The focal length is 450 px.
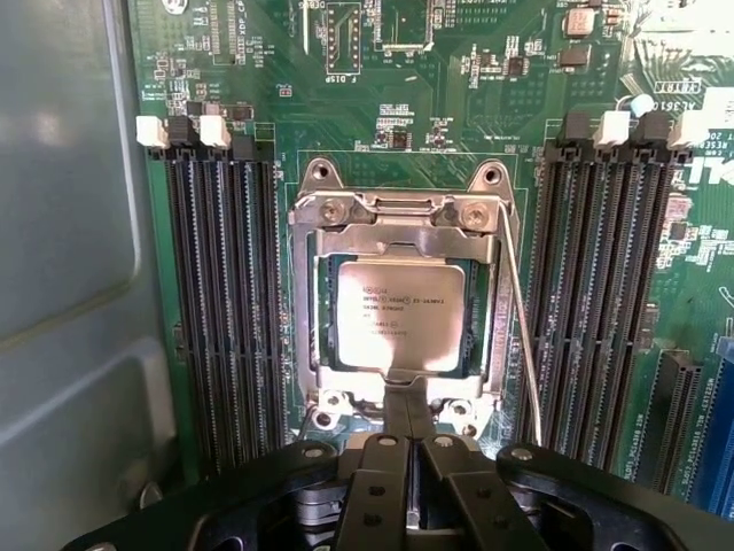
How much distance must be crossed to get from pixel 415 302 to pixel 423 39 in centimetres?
8.2

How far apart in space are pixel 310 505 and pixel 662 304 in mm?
129

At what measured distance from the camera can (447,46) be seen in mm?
135

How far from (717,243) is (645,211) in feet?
0.092

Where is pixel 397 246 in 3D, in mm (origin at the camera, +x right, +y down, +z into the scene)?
(10, -11, 147)

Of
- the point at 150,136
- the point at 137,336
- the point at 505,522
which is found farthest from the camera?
the point at 137,336

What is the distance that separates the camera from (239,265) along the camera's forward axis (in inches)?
6.24

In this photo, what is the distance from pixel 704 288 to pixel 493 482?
111 millimetres

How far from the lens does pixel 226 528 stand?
0.268ft

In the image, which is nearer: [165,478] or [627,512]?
[627,512]

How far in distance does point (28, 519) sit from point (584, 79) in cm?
20.1

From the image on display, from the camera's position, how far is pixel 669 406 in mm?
154

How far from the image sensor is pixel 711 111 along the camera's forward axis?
5.20 inches

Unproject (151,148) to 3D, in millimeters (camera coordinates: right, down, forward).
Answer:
(-67, -41, 140)

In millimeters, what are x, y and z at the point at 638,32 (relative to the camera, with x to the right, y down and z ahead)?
(78, -71, 129)

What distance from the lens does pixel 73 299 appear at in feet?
0.429

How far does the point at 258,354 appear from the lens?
0.564 feet

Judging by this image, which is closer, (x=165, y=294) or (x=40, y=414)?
(x=40, y=414)

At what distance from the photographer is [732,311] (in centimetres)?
14.7

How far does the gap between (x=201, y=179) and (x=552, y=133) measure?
11.4 cm

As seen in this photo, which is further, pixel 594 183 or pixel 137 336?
pixel 137 336

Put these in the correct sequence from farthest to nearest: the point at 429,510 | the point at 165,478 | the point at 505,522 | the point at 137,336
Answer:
the point at 165,478, the point at 137,336, the point at 429,510, the point at 505,522

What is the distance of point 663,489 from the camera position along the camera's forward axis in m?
0.162
